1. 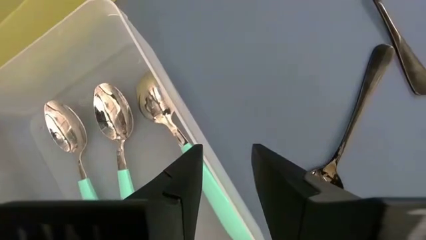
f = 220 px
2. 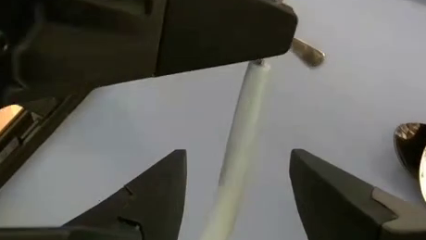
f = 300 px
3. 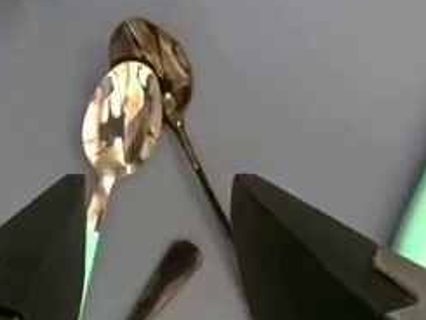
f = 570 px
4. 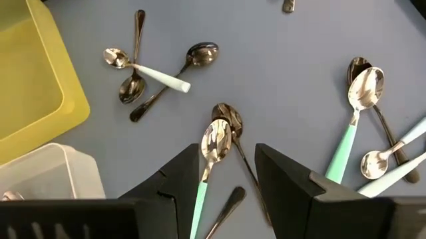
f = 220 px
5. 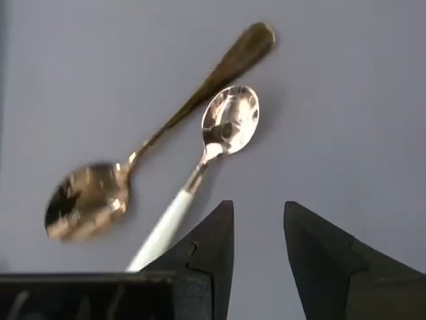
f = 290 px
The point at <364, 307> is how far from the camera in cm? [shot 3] about 6.9 cm
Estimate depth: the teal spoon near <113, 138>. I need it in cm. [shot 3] about 28.0 cm
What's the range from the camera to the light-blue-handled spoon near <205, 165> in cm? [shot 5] about 17.0 cm
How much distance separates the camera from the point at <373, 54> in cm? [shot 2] about 26.7 cm
